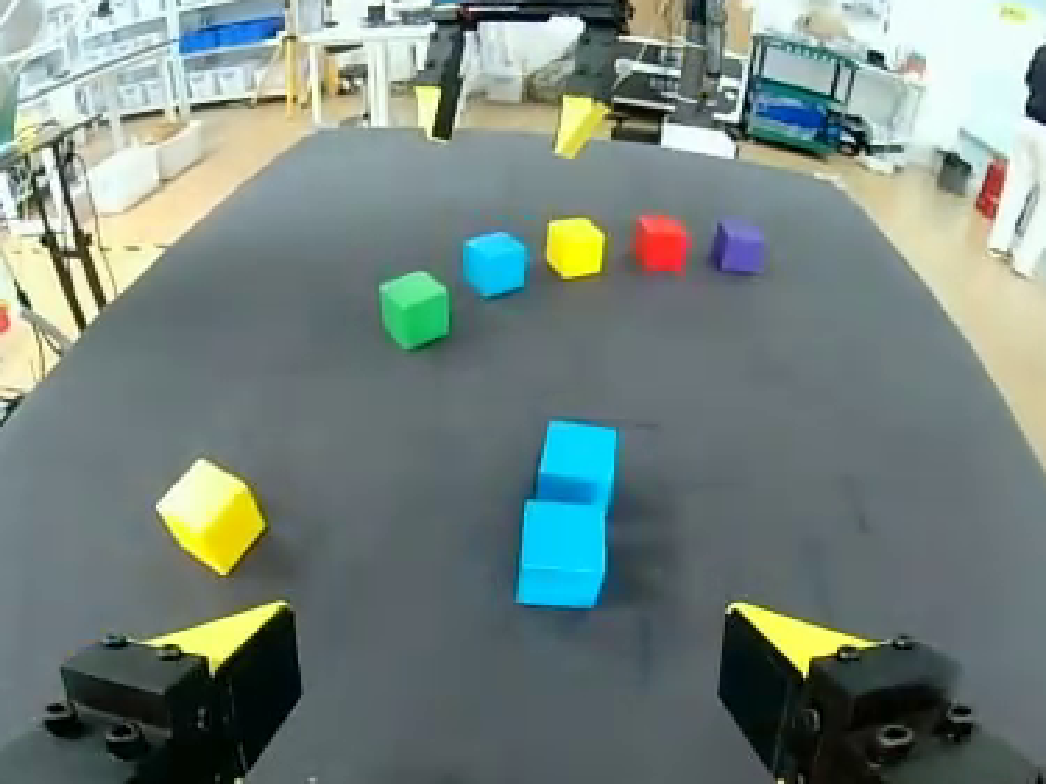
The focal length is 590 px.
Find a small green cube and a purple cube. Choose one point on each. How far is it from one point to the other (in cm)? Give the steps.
Small green cube: at (417, 302), depth ≈ 31.9 cm
Purple cube: at (740, 246), depth ≈ 42.0 cm
Offset in the image plane ≈ 23.3 cm
Depth offset = 42.0 - 31.9 = 10.1 cm
Distance = √(offset in the image plane² + depth offset²) = √(23.3² + 10.1²) = 25.4 cm
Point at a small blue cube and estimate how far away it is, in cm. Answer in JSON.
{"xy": [492, 258], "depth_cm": 36.6}
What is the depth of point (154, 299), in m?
0.366
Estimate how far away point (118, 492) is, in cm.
24.0
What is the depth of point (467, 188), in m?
0.519
